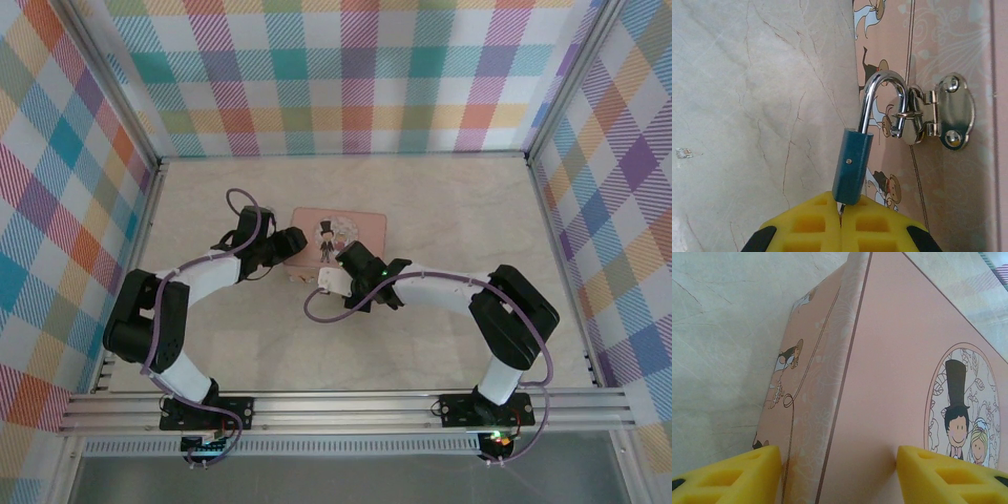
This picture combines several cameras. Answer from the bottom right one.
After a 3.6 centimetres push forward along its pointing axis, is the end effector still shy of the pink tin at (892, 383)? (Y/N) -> N
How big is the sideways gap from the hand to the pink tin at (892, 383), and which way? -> right 26 millimetres
